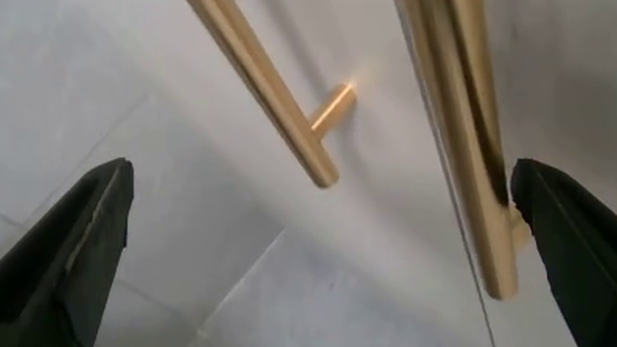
**Question:** So how much further back is the surface at [275, 321] than the surface at [97, 80], then? In cm, please.
**Answer:** 31.0 cm

**Question:** So how much further back is the surface at [286, 263] than the surface at [137, 221], then? In cm, please.
**Answer:** 22.3 cm

**Question:** I'd like the distance from the camera to the surface at [282, 252]. In cm, please.
**Answer:** 84.1 cm

